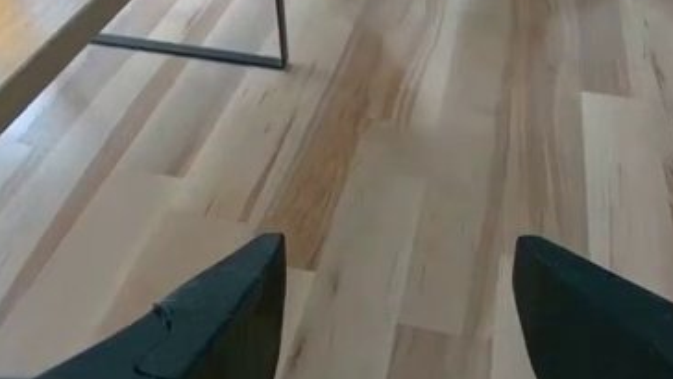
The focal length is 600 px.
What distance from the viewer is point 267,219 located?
1.060ft

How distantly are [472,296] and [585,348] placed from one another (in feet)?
0.687

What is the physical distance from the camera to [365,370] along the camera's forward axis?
10.41 inches

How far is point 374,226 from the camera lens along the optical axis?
31.7 cm

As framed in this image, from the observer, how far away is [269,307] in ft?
0.293

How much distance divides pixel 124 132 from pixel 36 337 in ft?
0.457

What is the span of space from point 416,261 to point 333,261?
0.042m

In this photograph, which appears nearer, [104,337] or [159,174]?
[104,337]

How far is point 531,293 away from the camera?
97mm

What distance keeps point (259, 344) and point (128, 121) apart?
0.326m

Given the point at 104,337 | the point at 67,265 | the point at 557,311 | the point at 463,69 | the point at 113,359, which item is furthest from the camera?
the point at 463,69

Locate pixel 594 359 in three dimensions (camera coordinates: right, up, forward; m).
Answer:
(0.034, -0.023, 0.079)

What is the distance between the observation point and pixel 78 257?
311 millimetres

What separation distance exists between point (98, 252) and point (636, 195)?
0.289m

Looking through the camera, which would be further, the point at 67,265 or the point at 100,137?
the point at 100,137

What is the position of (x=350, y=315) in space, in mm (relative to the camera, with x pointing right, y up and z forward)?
(7, -58, 283)

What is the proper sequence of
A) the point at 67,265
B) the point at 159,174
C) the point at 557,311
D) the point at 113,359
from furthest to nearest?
the point at 159,174 → the point at 67,265 → the point at 557,311 → the point at 113,359

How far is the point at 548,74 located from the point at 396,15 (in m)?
0.125

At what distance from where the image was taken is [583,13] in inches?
17.56

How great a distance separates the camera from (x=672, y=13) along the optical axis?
0.442 meters

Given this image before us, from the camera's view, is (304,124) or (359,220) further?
(304,124)

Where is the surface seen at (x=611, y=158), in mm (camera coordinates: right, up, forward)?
(161, 18, 344)

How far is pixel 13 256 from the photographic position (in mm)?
313
